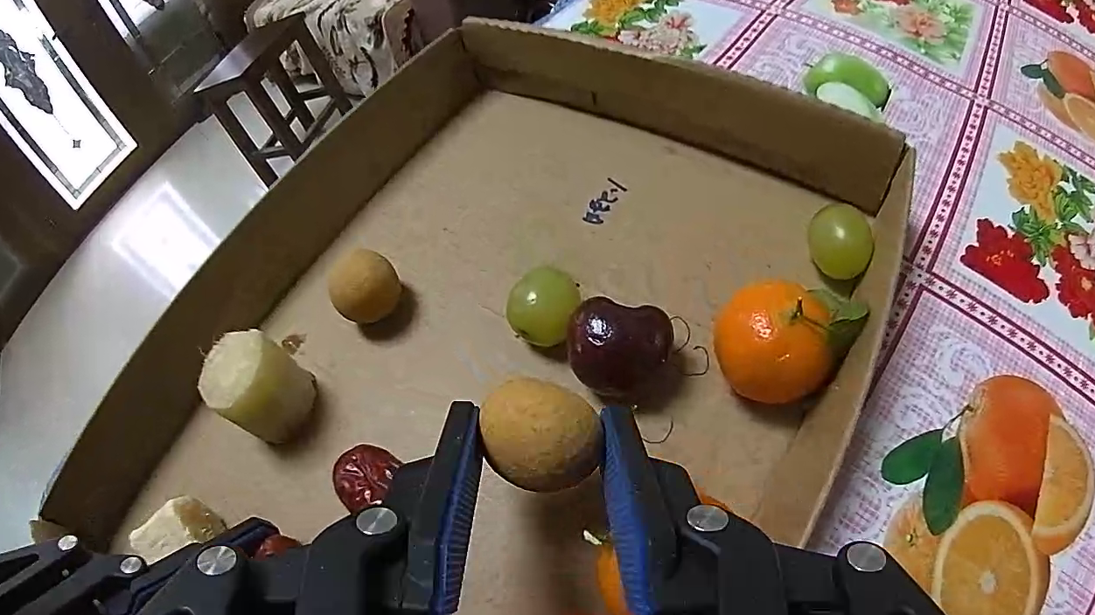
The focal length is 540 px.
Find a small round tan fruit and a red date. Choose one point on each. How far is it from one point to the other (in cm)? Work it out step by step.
Small round tan fruit: at (364, 283), depth ≈ 17.5 cm
Red date: at (364, 469), depth ≈ 13.7 cm
Gap in the image plane ≈ 5.2 cm
Depth gap = 17.5 − 13.7 = 3.8 cm
Distance = √(gap in the image plane² + depth gap²) = √(5.2² + 3.8²) = 6.4 cm
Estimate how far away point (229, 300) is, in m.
0.193
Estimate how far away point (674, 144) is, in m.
0.209
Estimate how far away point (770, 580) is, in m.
0.063
